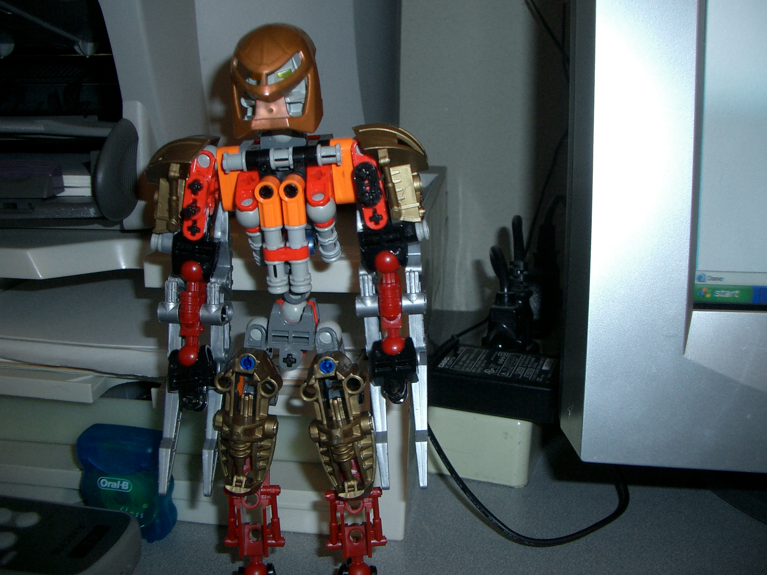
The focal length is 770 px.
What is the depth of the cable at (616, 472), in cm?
45.5
